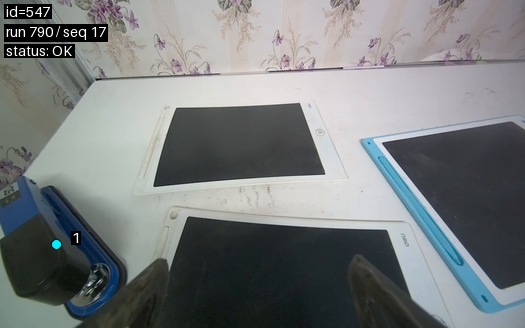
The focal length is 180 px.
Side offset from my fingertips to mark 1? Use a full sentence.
Measured left/right from the fingertips, mark 1 sits 14.0 centimetres to the left.
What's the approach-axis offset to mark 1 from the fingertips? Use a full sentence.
The remaining forward travel before the fingers are even with mark 1 is 2.7 centimetres.
